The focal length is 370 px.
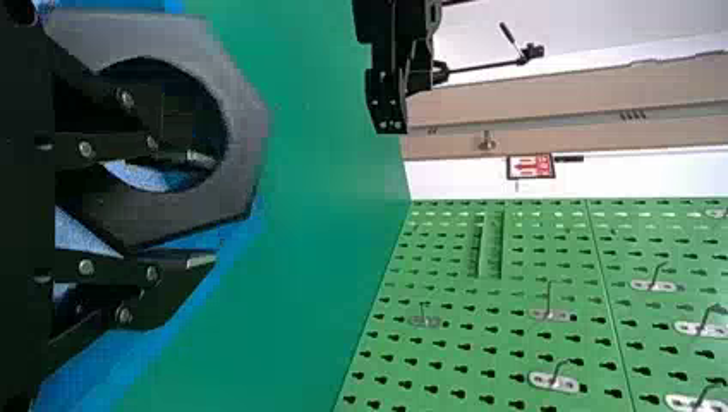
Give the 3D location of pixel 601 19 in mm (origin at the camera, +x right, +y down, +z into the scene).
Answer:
(1364, -1098, 2118)

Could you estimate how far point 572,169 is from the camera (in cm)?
138.6

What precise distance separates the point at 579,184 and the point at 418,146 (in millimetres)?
758

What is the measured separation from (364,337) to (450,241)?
1.189ft

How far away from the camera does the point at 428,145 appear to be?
1.815 m

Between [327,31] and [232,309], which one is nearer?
[232,309]

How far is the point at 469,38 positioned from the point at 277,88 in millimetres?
2203

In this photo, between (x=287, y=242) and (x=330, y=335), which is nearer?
(x=287, y=242)

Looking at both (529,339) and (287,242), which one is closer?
(287,242)

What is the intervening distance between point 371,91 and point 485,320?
1.854 feet

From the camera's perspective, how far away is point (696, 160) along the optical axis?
1.272 metres

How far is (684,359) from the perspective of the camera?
2.065 feet

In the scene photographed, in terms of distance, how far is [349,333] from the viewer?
0.766 metres

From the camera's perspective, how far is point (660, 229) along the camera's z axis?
2.876ft

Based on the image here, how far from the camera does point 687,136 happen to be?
4.489ft

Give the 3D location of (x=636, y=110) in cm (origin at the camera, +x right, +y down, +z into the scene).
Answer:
(127.0, -46.5, 172.3)

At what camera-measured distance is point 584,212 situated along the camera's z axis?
0.989 metres
